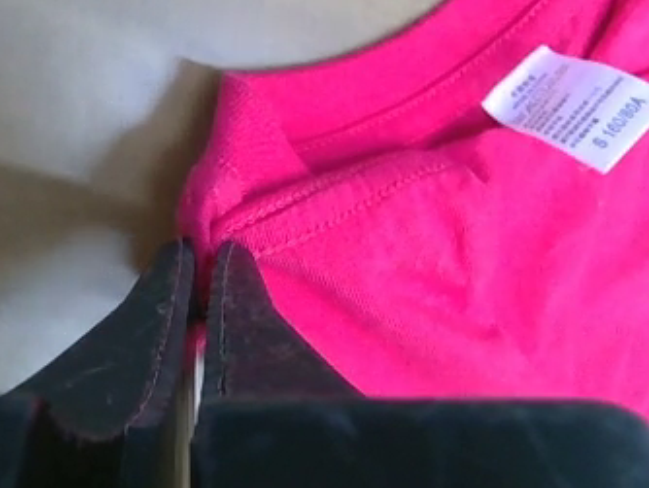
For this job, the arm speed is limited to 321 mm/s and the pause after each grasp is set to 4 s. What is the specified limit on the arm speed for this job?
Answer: 321 mm/s
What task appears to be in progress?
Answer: Handling or folding a garment
How far is pixel column 329, row 232 from me, looking through this camera? Use inches.
Answer: Around 6.8 in
What depth does the camera see pixel column 119, row 374 at? Use inches.
Answer: Around 3.3 in
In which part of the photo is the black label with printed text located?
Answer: The label with printed text is white rather than black, and it is at the upper right.
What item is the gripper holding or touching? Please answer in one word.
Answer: Shirt
